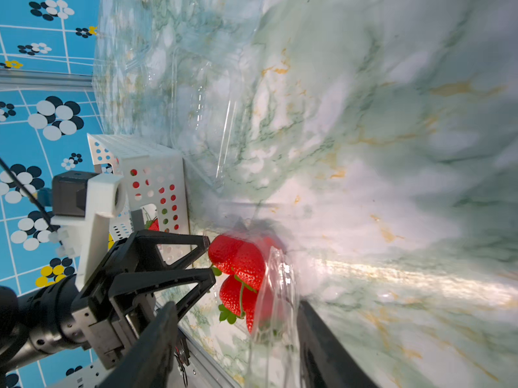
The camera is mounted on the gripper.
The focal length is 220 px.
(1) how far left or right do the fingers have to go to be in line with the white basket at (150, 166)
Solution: left 9.5 cm
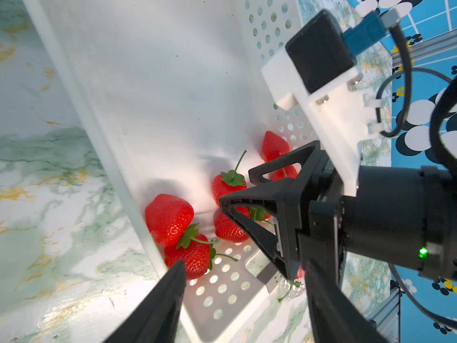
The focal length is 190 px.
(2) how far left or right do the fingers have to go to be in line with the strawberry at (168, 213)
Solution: left 6.9 cm
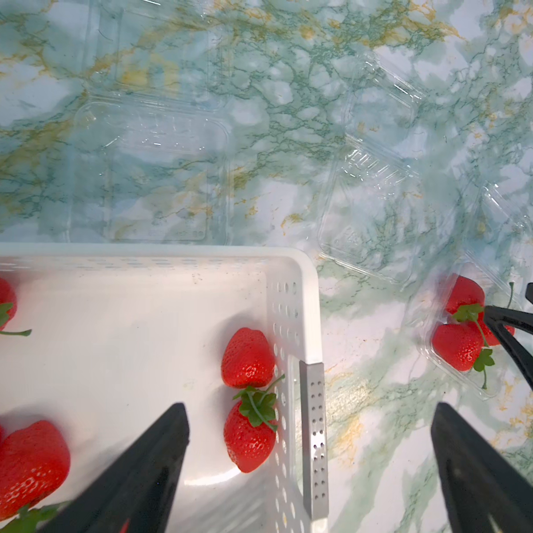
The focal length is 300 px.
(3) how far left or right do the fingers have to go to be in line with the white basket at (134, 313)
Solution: left 12.5 cm
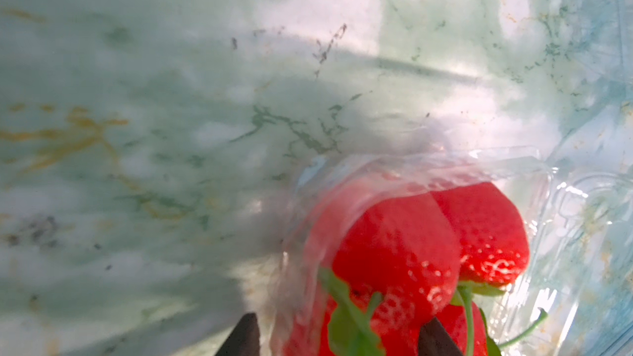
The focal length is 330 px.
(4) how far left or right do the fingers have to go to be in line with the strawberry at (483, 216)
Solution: right 4.9 cm
